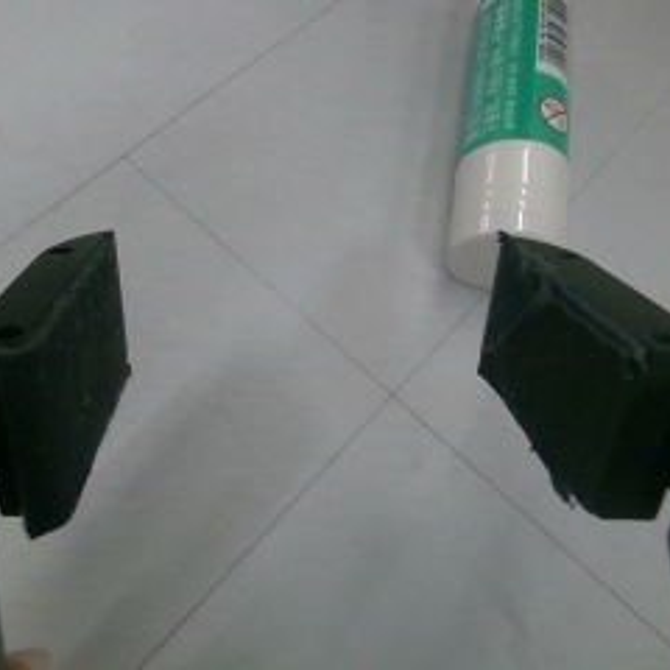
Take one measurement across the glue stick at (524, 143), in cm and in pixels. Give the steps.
Real span ≈ 2.4 cm
Edges: (463, 138), (568, 147)
Apparent span = √((568 − 463)² + (147 − 138)²) = 105 px
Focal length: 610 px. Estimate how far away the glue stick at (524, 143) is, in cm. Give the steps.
Distance from the camera = focal length × real span ÷ apparent span = 610 × 2.4 ÷ 105 = 13.9 cm
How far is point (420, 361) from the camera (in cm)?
14.2
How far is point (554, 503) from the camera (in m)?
0.13
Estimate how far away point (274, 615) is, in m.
0.12
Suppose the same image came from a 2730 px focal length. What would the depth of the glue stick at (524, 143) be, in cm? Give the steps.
Distance from the camera = focal length × real span ÷ apparent span = 2730 × 2.4 ÷ 105 = 62.4 cm
